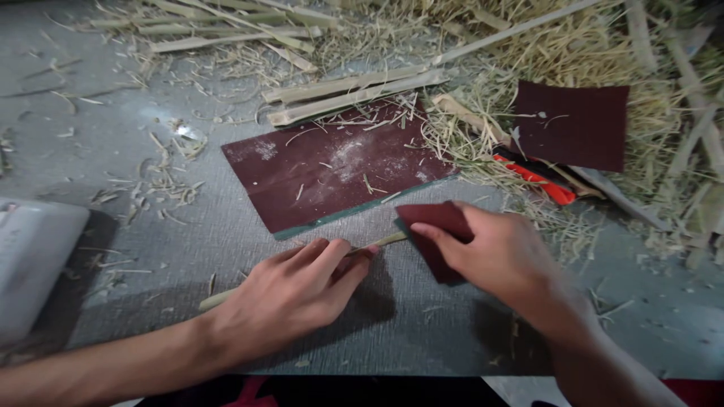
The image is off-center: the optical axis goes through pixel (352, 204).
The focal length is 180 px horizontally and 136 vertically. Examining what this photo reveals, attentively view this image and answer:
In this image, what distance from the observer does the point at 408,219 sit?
7.33 inches

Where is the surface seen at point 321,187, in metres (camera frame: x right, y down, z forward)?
(-0.032, -0.023, 0.186)

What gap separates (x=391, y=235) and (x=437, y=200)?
0.07 m

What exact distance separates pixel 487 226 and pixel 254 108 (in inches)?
10.44

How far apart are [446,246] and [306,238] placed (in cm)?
13.1

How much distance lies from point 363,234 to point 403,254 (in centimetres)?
5.2

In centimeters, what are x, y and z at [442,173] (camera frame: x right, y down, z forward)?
(10.2, -4.6, 20.1)

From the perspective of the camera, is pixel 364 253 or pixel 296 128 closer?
pixel 364 253

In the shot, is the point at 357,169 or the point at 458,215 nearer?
the point at 458,215

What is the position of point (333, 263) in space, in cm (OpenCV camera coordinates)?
(-1.4, 5.7, 12.8)

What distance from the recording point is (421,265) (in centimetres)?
18.9

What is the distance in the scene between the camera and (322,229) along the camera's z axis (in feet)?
0.60

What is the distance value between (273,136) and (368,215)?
0.15m

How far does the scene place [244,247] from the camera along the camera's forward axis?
0.17m

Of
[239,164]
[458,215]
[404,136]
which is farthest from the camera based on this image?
[404,136]

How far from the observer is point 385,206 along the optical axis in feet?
0.63

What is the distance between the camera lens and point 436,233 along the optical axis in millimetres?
167

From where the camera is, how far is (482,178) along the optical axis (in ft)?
0.68

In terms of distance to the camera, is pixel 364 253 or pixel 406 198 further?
pixel 406 198

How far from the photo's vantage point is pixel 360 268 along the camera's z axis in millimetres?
144

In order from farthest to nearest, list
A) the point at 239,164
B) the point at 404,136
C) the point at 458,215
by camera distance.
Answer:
the point at 404,136
the point at 239,164
the point at 458,215

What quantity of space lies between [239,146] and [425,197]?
0.684ft

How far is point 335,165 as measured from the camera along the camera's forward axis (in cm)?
19.1
